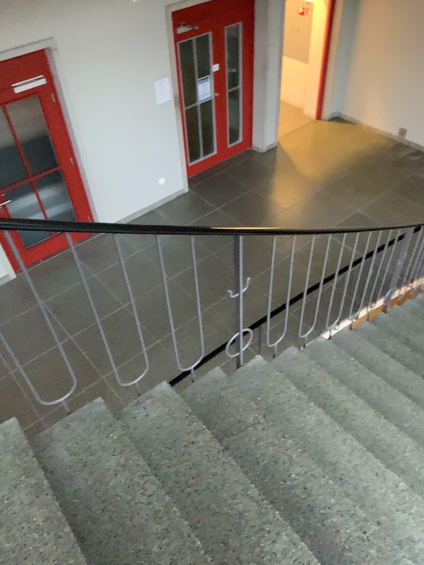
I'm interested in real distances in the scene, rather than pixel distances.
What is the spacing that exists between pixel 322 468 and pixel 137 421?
2.73 ft

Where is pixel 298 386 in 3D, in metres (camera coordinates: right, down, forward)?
(0.48, 0.60, 2.54)

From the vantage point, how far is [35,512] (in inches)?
55.0

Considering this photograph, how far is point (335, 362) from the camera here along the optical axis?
114 inches

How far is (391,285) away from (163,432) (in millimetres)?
2275

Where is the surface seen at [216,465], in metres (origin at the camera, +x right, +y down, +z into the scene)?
(0.02, 0.73, 1.79)

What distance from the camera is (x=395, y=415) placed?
2.51 m

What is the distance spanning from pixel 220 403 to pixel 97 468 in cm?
70

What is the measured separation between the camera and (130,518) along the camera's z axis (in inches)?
60.0

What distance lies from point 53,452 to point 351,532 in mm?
1157

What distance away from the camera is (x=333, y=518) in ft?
5.93

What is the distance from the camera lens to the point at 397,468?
215 centimetres

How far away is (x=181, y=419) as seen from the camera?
1955 millimetres

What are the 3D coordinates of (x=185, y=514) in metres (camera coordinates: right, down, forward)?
(-0.09, 0.86, 1.68)

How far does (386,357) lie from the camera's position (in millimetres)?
3062

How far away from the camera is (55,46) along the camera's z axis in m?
4.69
